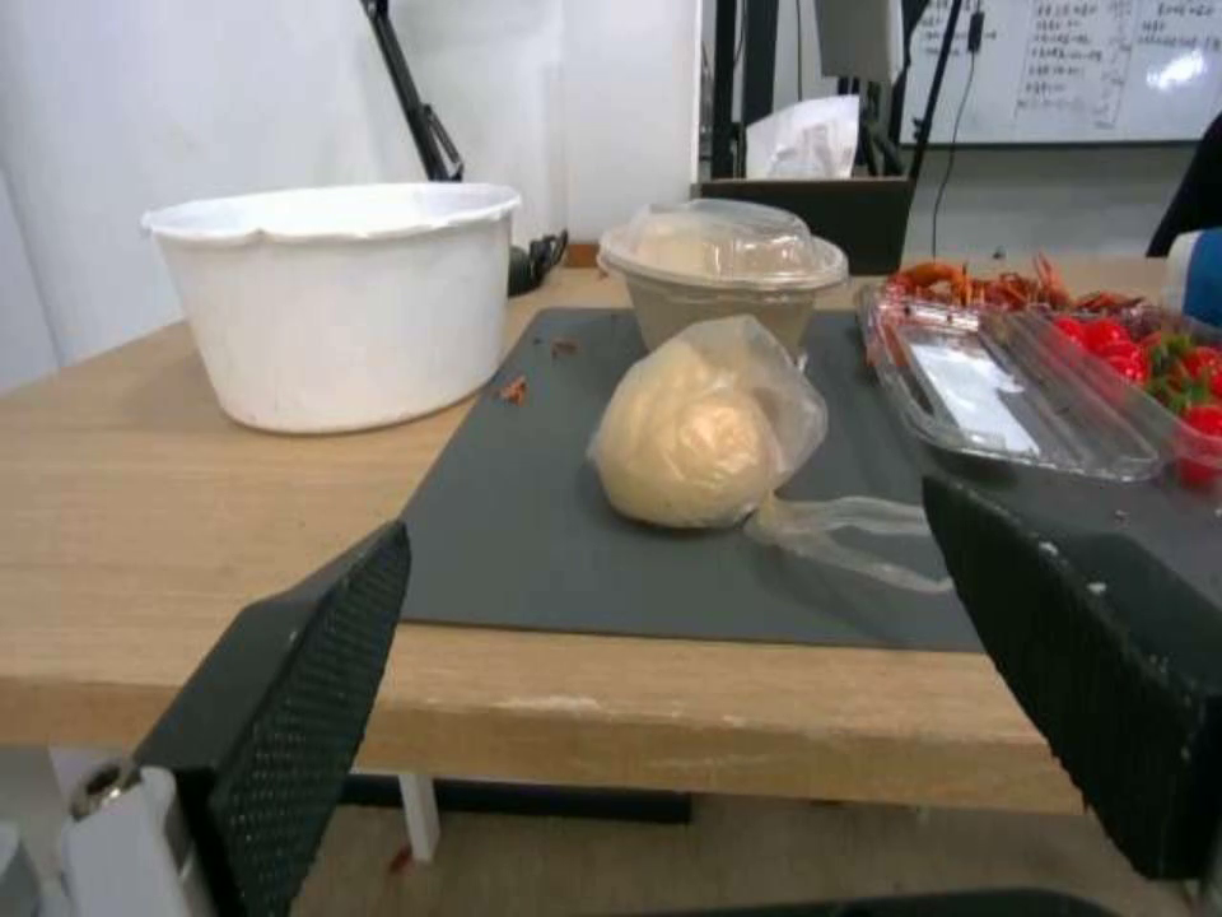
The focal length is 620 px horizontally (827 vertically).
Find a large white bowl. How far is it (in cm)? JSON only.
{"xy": [339, 301], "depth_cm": 33.1}
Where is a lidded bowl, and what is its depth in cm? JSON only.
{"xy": [721, 273], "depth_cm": 35.2}
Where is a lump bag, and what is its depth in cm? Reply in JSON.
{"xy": [694, 440], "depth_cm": 25.1}
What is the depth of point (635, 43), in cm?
68.3
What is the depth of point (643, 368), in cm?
27.1
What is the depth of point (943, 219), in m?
2.632
